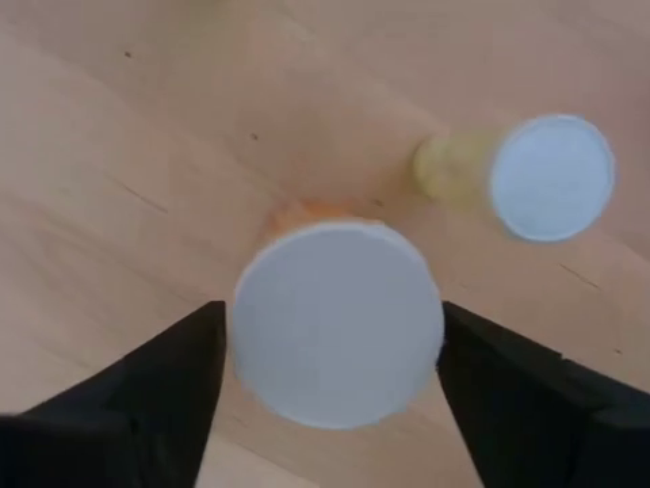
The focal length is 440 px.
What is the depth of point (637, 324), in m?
0.164
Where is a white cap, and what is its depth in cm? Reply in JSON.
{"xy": [339, 307], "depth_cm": 8.8}
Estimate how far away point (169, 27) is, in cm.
14.0
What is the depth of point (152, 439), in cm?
6.0
